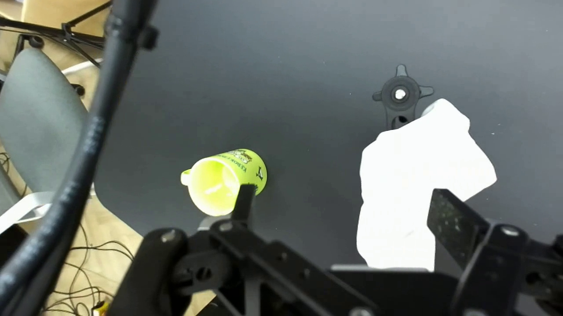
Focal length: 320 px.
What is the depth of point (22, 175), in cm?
122.7
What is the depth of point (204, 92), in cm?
54.8
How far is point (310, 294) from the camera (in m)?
0.076
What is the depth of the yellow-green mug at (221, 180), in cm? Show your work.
Real size ≈ 12.2 cm
Edge pixels: (193, 200), (259, 156)
Apparent size = sqrt((259 - 193)^2 + (200 - 156)^2) = 79 px
Distance = focal length * real size / apparent size = 320 * 12.2 / 79 = 49.4 cm
